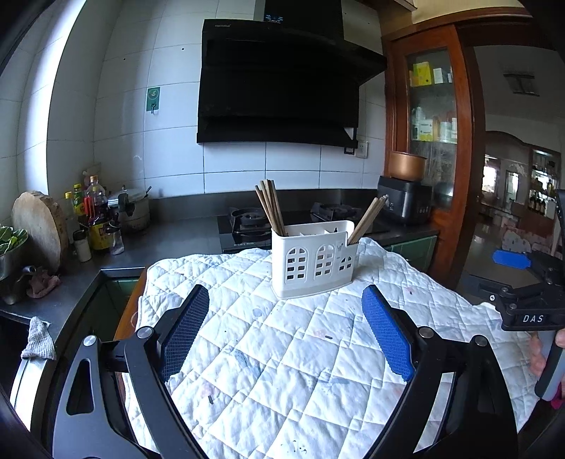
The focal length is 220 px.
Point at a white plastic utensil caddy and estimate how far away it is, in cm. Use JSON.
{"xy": [313, 260], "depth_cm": 44.0}
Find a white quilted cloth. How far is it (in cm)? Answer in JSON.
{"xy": [297, 376], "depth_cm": 26.4}
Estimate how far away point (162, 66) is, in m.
0.77
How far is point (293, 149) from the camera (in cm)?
117.1
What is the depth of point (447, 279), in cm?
101.4
